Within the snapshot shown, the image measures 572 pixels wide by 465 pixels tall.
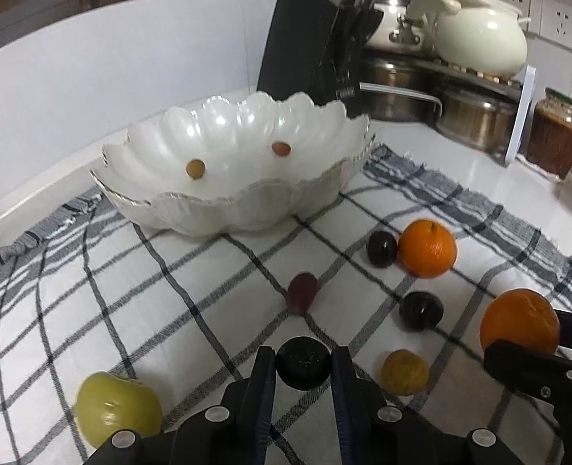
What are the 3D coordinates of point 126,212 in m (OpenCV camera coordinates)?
(-0.127, -0.019, 0.227)

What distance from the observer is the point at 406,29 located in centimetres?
41.6

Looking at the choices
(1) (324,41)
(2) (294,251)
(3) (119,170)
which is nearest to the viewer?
(2) (294,251)

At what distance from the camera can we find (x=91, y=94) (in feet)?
1.079

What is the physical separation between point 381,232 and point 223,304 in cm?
12.8

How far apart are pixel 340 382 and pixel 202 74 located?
482 millimetres

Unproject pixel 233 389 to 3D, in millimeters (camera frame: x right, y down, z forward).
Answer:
(-17, 47, 86)

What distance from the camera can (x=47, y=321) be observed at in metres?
0.202

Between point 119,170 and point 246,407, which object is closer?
point 246,407

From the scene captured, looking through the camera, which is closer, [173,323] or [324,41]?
[173,323]

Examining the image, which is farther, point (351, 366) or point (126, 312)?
point (126, 312)

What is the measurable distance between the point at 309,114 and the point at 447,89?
0.243 meters

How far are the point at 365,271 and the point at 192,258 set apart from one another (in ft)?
0.460

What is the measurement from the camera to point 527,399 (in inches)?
5.22

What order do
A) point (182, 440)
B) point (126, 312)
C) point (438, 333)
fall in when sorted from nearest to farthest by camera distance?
point (182, 440), point (438, 333), point (126, 312)

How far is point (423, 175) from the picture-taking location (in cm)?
34.7

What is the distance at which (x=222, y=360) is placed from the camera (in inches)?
6.96

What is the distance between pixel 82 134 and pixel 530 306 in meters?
0.484

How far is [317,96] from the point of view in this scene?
394 mm

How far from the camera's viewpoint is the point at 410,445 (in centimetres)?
5.4

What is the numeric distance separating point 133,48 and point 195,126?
154 millimetres

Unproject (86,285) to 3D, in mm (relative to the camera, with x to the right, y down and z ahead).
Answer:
(-177, 40, 233)

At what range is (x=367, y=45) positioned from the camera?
448 millimetres
